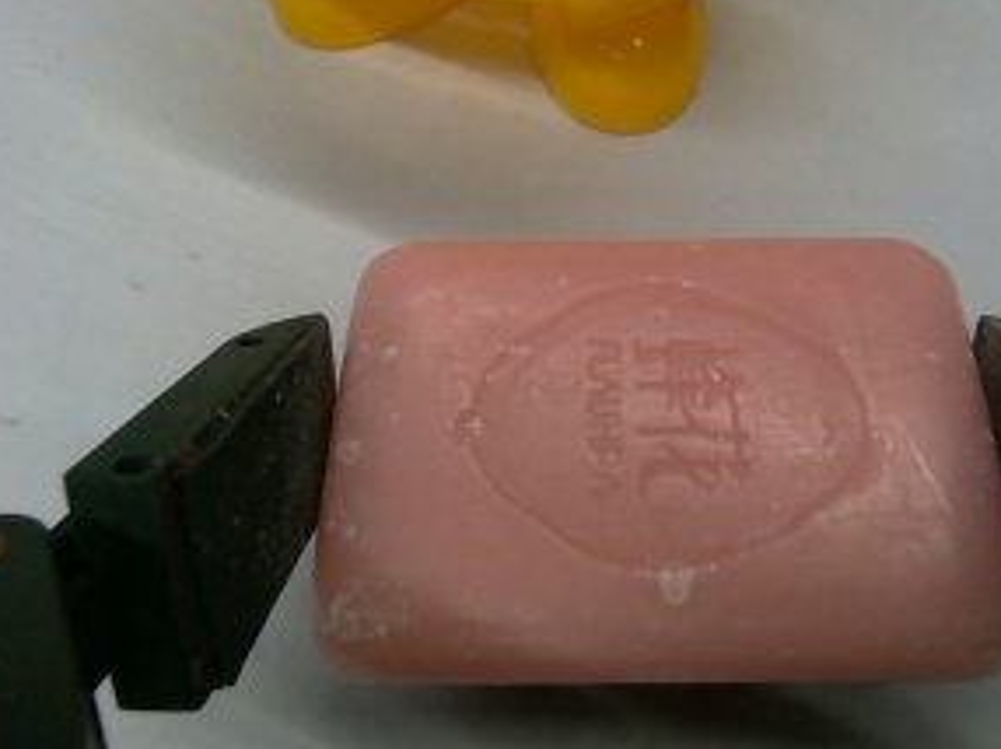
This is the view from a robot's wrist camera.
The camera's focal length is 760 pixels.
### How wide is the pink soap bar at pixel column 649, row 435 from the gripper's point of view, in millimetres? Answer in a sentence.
The pink soap bar at pixel column 649, row 435 is approximately 43 millimetres in width.

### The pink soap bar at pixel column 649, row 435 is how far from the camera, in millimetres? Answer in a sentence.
The z-distance from the camera to the pink soap bar at pixel column 649, row 435 is 73 millimetres.

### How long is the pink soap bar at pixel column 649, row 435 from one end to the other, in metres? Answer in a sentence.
In real life, the pink soap bar at pixel column 649, row 435 is about 0.066 metres long.

